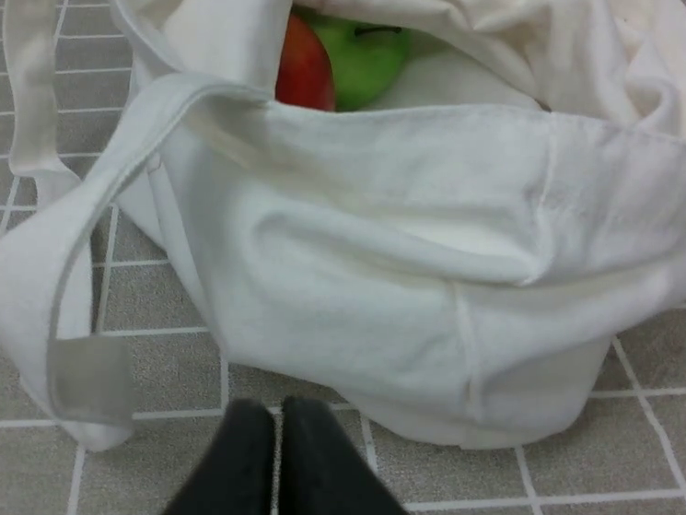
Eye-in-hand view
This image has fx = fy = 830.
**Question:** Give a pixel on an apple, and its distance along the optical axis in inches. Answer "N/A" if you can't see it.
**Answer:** (304, 70), 12.5 in

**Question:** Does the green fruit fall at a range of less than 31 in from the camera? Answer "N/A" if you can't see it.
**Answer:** Yep

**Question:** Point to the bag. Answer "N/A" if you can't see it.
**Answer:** (402, 262)

